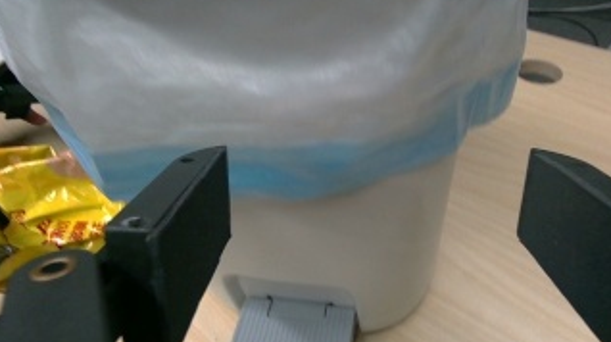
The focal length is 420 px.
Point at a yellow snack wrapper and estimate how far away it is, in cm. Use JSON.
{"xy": [35, 210], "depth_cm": 27.8}
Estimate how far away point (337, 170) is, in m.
0.131
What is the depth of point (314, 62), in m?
0.109
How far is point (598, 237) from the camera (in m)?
0.075
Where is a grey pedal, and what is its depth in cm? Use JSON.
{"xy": [293, 337], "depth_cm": 23.4}
